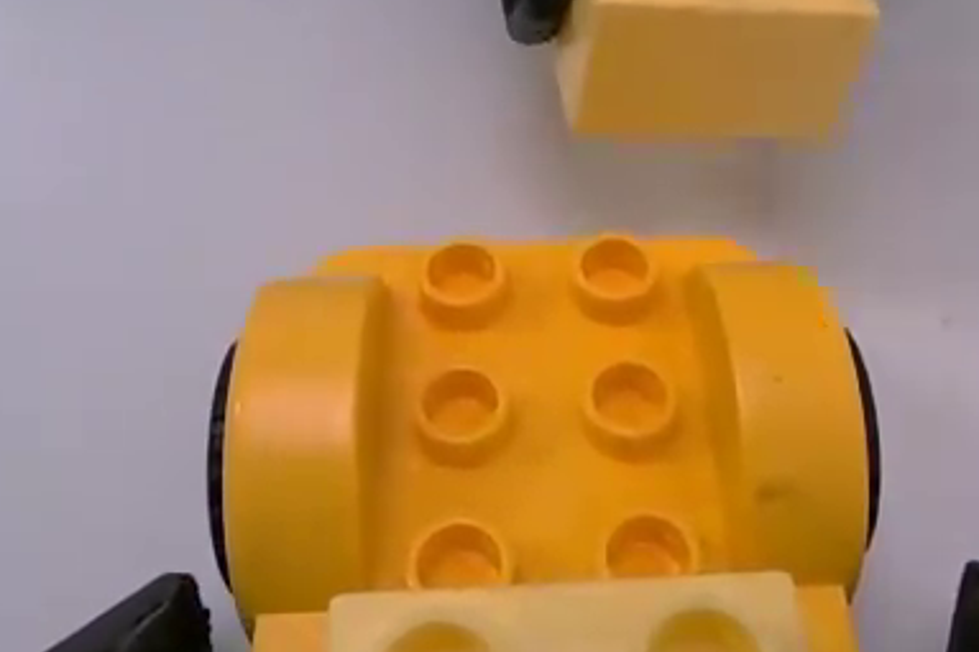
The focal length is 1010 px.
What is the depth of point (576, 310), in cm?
10.8
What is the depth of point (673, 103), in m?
0.12
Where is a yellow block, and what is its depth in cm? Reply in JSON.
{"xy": [461, 412], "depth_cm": 9.9}
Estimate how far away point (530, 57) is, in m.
0.17
